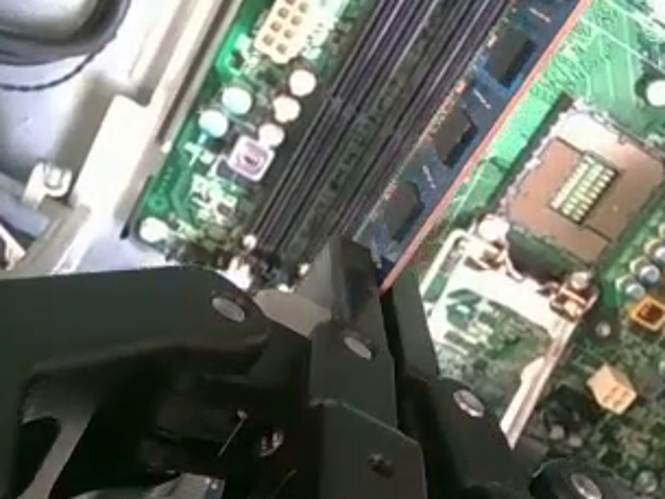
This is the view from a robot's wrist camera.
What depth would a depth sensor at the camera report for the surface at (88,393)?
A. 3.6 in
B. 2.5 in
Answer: A. 3.6 in
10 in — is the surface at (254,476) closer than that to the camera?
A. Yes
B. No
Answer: A. Yes
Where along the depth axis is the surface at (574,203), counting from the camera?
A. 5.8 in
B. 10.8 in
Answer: B. 10.8 in
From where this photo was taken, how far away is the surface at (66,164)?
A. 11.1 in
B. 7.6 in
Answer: A. 11.1 in
